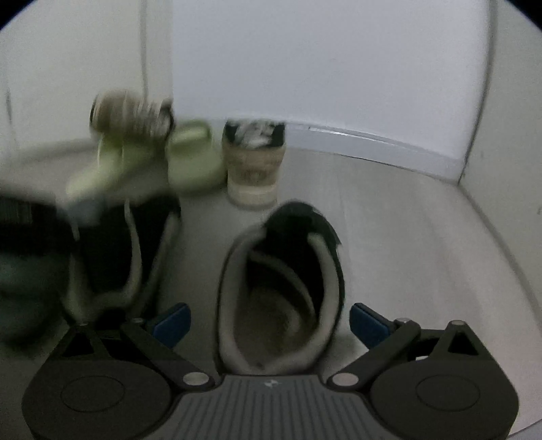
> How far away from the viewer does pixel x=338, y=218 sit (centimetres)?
I'd say 35.0 centimetres.
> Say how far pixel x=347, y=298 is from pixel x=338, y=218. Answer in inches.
Approximately 5.5 inches.
